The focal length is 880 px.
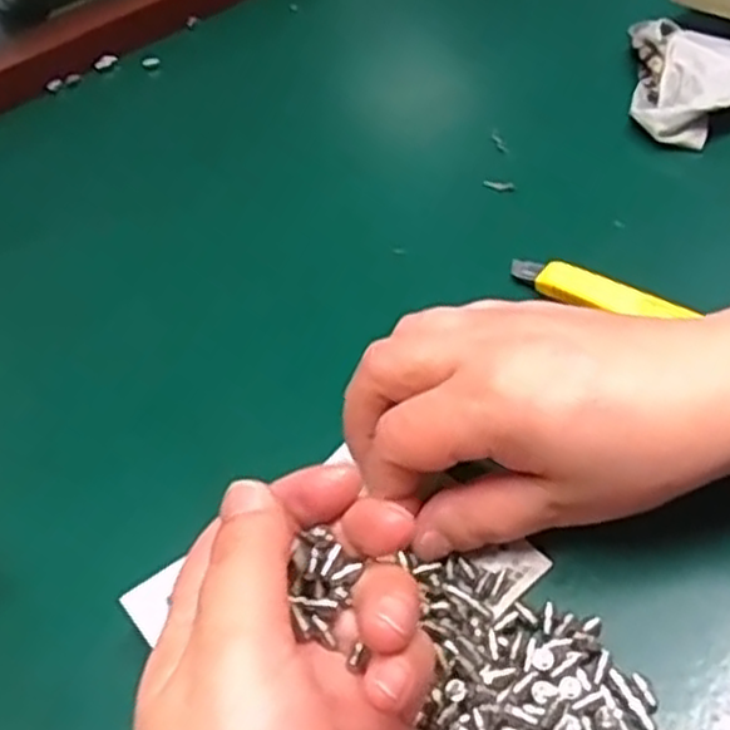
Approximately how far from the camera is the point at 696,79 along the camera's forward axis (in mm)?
428

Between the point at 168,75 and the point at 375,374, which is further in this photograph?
the point at 168,75

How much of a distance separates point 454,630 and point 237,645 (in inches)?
3.77

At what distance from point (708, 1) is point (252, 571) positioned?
409 millimetres

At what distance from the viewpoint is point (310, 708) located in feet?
0.66

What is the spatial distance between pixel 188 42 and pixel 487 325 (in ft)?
1.32

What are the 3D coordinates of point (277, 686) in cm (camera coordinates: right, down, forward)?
(-1.8, 6.9, 20.1)

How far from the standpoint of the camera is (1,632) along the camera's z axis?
329 mm

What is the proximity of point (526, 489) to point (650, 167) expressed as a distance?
23.9cm

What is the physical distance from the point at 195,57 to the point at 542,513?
16.98 inches

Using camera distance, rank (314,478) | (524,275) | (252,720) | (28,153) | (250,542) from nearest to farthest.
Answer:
(252,720) → (250,542) → (314,478) → (524,275) → (28,153)

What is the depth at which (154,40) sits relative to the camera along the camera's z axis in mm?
596

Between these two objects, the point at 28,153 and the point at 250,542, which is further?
the point at 28,153

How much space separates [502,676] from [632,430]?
0.08 meters

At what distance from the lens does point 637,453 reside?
0.848ft

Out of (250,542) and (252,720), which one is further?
(250,542)

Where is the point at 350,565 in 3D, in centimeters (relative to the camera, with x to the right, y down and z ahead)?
(-0.3, 5.5, 25.5)

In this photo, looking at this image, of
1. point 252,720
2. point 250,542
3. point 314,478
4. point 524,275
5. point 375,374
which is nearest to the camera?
point 252,720

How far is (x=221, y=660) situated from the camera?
0.20 m

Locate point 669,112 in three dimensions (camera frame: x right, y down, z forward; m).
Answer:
(0.152, -0.126, 0.417)

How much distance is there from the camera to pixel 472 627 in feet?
0.92

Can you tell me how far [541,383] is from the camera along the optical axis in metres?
0.26

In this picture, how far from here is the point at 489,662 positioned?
27.1 centimetres
